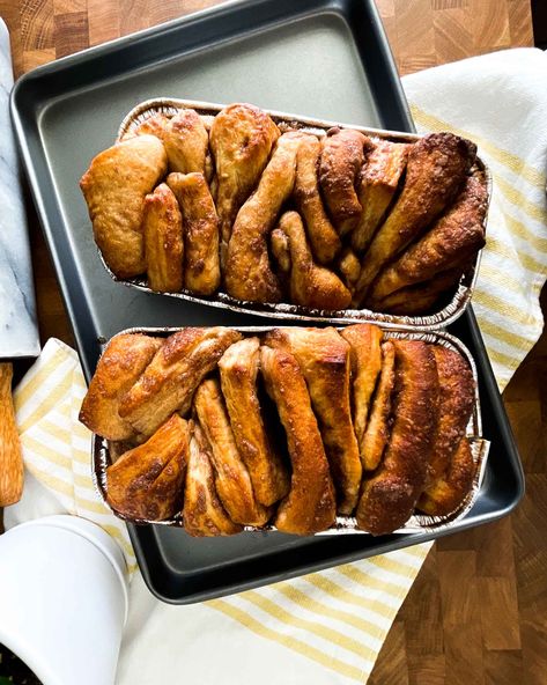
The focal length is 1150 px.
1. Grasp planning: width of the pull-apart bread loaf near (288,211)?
9.7 centimeters.
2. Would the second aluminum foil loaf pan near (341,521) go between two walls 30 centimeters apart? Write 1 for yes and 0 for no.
1
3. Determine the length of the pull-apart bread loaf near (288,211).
21.0 centimeters.
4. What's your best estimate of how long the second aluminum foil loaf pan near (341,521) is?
21.3 centimeters.
